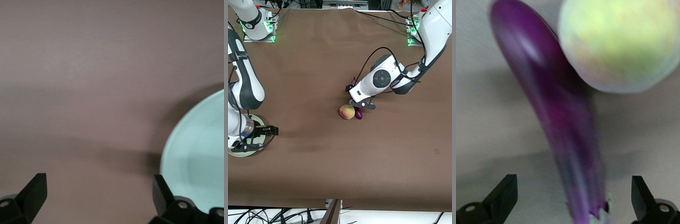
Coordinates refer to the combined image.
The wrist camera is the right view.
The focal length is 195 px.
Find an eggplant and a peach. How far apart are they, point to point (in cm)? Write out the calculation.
Eggplant: at (556, 114), depth ~ 13.4 cm
Peach: at (626, 33), depth ~ 9.0 cm
Offset in the image plane ~ 5.6 cm
Depth offset = 13.4 - 9.0 = 4.4 cm
Straight-line distance = sqrt(offset in the image plane**2 + depth offset**2) = sqrt(5.6**2 + 4.4**2) = 7.1 cm
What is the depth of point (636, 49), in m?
0.093
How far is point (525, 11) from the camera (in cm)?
11.5
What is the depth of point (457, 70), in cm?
14.2
